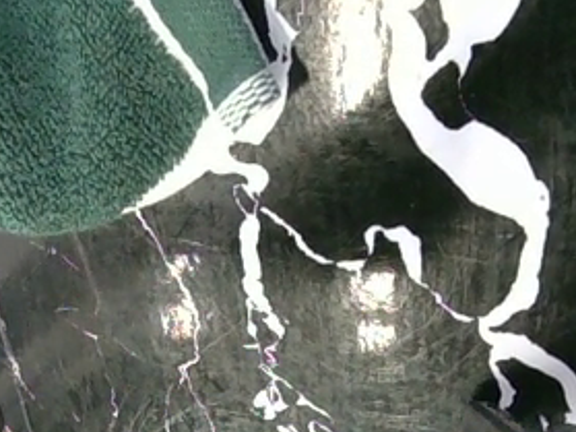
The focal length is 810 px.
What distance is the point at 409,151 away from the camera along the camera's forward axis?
0.454 feet

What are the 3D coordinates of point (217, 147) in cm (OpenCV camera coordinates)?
(-1.3, -1.2, 15.4)

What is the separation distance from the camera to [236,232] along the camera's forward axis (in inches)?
6.28

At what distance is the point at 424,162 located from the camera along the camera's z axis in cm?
13.8

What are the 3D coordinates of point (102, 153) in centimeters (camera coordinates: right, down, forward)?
(-3.5, -1.1, 15.3)

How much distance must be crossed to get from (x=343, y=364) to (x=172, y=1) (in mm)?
75

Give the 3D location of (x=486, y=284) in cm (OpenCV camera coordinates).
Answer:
(3.4, 1.2, 14.0)

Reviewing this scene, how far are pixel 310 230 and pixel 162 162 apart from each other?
1.22 inches

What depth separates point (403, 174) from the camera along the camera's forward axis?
14.0 centimetres

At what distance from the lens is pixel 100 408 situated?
19.6 centimetres

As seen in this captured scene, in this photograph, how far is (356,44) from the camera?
5.36 inches

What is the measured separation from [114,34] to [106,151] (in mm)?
21

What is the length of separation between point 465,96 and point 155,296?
0.261ft

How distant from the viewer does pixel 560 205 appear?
0.428ft

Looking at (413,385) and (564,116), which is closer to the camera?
(564,116)

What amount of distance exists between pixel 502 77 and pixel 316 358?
0.07 m

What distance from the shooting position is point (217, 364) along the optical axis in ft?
0.57

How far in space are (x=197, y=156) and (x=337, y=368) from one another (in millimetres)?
50

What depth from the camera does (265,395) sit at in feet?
0.56

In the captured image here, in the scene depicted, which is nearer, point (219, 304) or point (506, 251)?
point (506, 251)

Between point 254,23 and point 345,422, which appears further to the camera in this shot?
point 345,422
